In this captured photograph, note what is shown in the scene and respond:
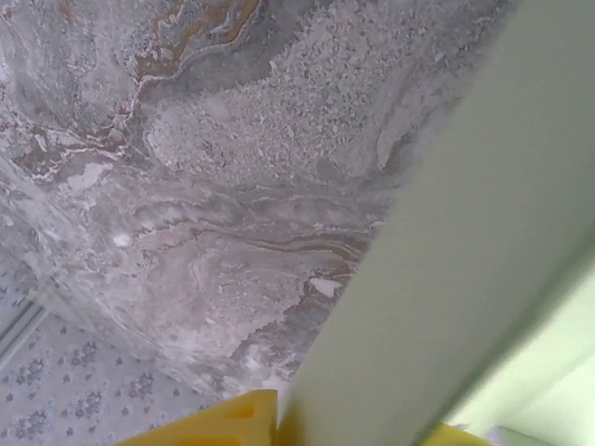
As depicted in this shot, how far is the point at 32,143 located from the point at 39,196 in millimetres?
81

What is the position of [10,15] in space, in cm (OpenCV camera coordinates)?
(-13.1, -9.5, 19.9)

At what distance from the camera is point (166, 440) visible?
67mm

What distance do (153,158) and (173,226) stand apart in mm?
64

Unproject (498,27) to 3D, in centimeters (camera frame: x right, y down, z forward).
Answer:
(5.4, -5.3, 12.0)

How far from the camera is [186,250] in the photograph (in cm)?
30.9

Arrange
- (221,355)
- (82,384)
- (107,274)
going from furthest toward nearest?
(82,384) > (221,355) > (107,274)

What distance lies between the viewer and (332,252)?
235 mm

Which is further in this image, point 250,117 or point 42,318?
point 42,318

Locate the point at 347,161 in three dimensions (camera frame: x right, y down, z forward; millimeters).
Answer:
(20, -25, 180)

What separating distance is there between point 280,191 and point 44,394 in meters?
0.703

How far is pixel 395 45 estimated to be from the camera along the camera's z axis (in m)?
0.136

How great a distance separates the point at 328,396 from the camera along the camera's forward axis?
0.068 m

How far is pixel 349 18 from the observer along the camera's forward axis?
135mm

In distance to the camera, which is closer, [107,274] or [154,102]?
[154,102]

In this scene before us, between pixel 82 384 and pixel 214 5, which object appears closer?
pixel 214 5

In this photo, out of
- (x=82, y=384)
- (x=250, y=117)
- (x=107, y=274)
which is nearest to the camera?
(x=250, y=117)

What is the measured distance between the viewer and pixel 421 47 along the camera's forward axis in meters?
0.133

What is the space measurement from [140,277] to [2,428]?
19.71 inches

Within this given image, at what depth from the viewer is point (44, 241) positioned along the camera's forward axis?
436mm

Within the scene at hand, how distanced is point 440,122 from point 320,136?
0.047 metres

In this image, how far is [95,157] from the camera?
0.264 m

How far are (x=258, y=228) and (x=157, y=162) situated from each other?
0.217 ft
